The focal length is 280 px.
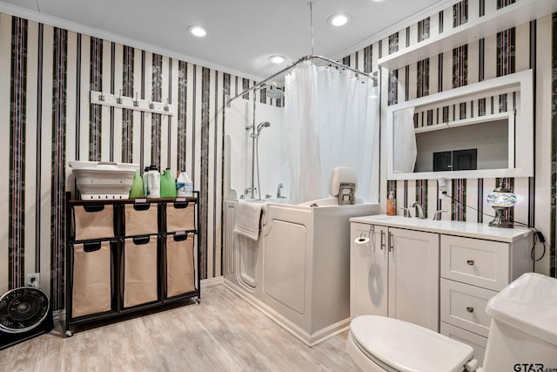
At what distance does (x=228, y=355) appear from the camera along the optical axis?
184 cm

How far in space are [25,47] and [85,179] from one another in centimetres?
120

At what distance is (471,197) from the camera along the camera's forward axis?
190cm

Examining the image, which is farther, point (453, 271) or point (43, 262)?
point (43, 262)

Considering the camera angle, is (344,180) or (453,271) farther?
(344,180)

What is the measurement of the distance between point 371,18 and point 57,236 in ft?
10.3

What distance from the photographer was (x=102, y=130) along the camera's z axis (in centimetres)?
250

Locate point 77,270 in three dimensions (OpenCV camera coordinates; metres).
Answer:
(-1.48, 0.62, 2.05)

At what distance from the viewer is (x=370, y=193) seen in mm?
2541

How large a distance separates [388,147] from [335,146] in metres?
0.50

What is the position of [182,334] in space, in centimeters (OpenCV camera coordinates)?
(-72, 111, 208)

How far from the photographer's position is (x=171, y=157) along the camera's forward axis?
2.86 metres

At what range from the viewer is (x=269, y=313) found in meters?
2.36

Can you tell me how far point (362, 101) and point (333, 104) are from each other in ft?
1.11

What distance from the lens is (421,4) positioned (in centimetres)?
205

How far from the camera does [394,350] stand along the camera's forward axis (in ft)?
3.64

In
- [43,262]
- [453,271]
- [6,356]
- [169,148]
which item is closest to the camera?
[453,271]

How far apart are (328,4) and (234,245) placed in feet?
7.64

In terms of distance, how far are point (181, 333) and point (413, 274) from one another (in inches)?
67.3

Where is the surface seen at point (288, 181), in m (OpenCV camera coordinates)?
(0.10, -0.04, 2.78)

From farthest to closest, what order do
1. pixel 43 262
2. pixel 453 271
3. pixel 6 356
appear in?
pixel 43 262, pixel 6 356, pixel 453 271

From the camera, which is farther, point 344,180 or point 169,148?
point 169,148

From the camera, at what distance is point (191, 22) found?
2.30 metres
